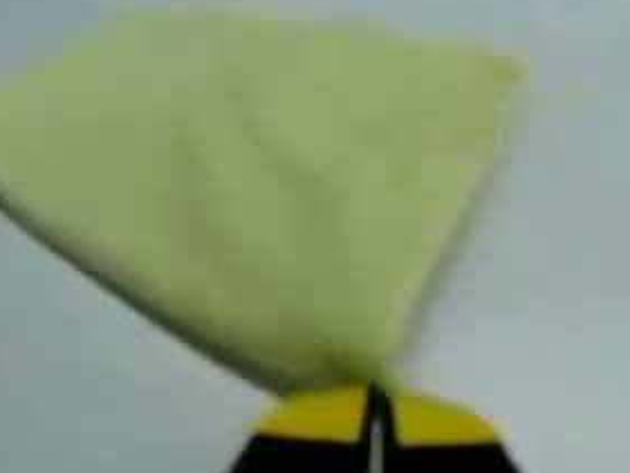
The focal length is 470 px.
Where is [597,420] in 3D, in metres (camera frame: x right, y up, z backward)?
(0.083, -0.060, -0.118)

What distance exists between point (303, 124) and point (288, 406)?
5.30 inches

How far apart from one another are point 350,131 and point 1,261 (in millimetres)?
183

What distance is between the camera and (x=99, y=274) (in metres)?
0.18

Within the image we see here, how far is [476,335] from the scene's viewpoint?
0.15 metres

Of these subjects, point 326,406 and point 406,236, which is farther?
point 406,236

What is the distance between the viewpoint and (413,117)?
20.0cm

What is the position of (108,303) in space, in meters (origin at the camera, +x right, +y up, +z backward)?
(-0.082, -0.029, -0.175)

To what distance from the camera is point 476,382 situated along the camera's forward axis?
5.35 inches

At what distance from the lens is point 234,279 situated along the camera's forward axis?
0.515ft

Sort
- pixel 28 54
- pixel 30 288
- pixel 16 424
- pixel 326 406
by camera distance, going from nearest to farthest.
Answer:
pixel 326 406 < pixel 16 424 < pixel 30 288 < pixel 28 54

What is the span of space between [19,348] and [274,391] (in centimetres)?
11.4

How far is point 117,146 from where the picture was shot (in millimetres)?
232

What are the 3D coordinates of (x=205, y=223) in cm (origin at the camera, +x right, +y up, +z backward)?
(-4.2, 0.4, -17.7)

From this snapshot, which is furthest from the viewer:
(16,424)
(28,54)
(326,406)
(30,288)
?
(28,54)

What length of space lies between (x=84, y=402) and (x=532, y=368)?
151 millimetres

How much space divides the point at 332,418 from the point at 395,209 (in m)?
0.08

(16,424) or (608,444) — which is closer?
(608,444)

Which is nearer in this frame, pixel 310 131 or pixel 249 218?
pixel 249 218

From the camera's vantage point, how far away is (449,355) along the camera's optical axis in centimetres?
14.3

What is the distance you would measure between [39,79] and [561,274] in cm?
36.6

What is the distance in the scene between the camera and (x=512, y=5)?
0.31 meters

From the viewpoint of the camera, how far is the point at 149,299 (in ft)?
0.55
